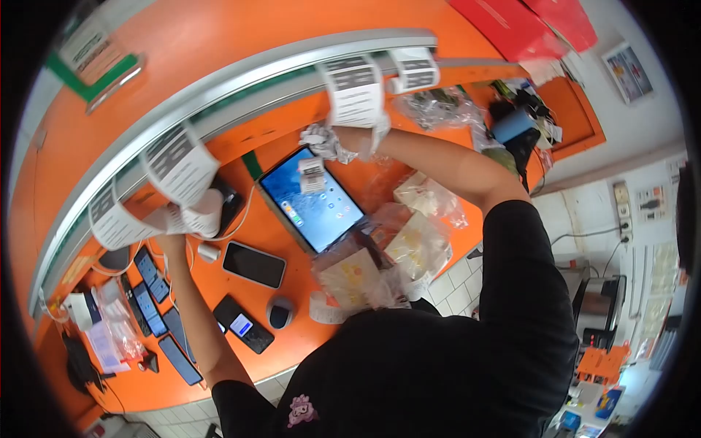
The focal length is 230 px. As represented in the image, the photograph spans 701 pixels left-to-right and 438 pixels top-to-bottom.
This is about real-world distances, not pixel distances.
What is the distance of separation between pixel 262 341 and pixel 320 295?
21.1 centimetres

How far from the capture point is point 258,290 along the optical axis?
0.505m

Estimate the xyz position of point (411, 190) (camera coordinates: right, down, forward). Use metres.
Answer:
(0.148, -0.073, 0.552)

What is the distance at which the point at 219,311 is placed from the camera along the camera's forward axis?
1.496 feet

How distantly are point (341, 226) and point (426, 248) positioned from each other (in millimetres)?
224

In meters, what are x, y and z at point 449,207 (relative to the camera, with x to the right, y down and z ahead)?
(0.268, -0.033, 0.579)

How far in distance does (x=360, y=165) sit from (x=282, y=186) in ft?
0.706

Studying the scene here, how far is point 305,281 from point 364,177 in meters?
0.312

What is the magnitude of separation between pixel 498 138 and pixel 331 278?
0.796 m

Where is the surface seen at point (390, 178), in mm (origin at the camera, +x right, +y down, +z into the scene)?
(100, -109, 591)

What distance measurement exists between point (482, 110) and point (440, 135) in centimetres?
21.1

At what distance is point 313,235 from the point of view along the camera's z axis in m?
0.542

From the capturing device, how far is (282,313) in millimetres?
456

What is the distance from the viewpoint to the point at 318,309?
0.437 m

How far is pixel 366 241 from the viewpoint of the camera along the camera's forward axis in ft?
1.550

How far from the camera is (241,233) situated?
1.677 feet

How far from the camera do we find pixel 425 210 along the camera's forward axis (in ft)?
1.815

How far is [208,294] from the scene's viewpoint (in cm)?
45.9
